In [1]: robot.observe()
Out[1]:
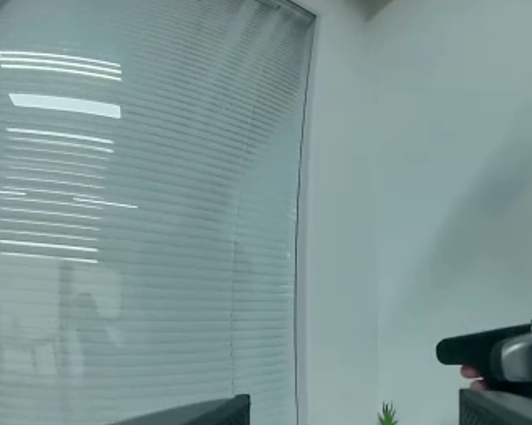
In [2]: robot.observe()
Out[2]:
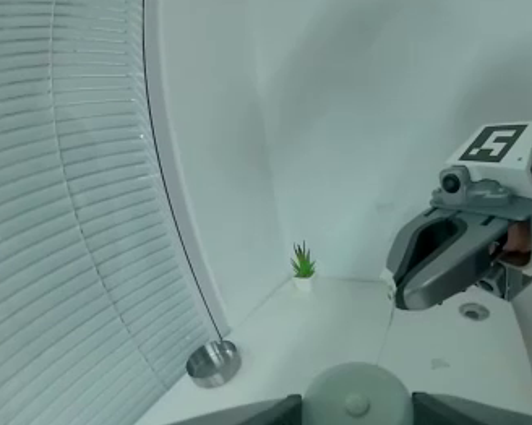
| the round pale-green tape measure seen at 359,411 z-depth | 8.3 cm |
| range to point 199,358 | 44.3 cm |
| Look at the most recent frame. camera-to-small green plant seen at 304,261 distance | 60.8 cm |
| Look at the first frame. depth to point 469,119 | 54.0 cm |
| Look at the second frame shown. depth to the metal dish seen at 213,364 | 43.7 cm |
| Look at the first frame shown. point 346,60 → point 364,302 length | 100.4 cm |
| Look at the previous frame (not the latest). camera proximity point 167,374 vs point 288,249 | point 167,374 |
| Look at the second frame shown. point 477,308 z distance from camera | 34.7 cm |
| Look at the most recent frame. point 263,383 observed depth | 35.5 cm |
